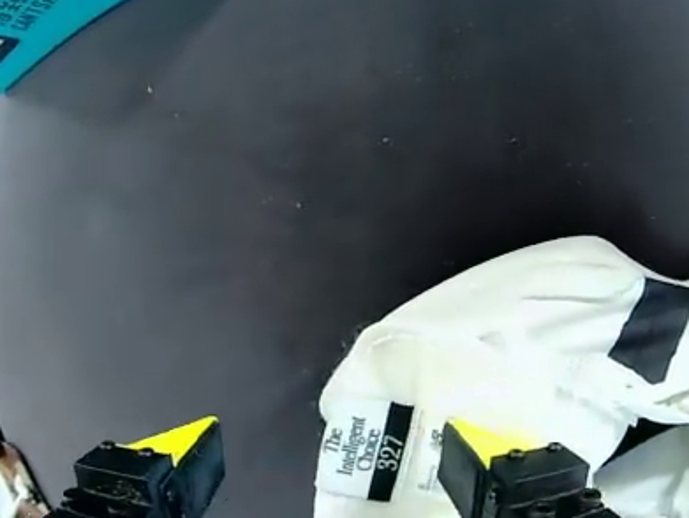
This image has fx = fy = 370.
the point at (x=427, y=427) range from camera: 118 mm
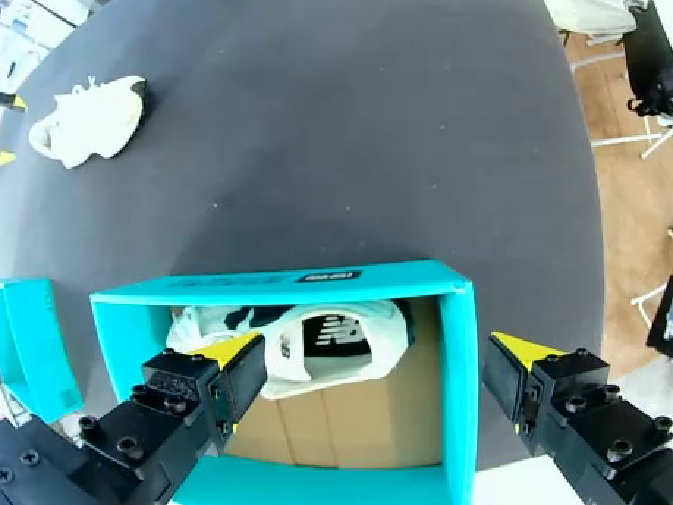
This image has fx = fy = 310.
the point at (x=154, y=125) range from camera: 386 mm
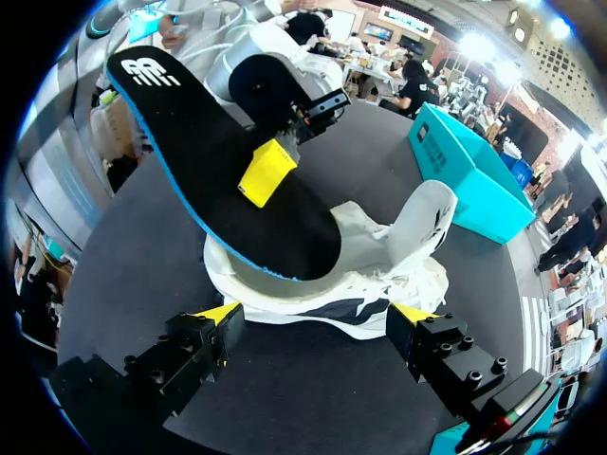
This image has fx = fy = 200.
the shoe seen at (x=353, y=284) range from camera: 138 mm
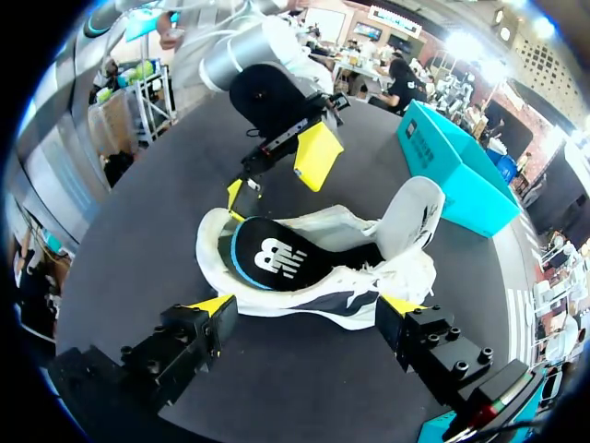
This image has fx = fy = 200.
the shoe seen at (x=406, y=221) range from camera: 139 mm
